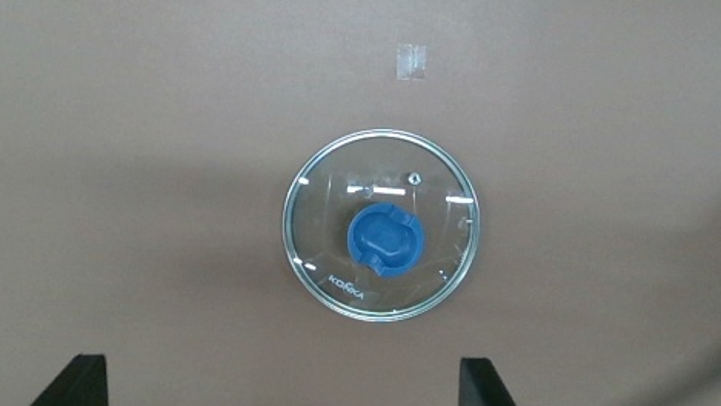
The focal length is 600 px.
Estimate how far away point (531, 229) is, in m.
0.526
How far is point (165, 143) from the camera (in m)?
0.518
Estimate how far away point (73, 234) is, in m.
0.527
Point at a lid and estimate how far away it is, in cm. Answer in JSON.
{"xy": [382, 209], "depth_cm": 47.3}
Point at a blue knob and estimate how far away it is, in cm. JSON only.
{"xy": [385, 240], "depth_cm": 47.2}
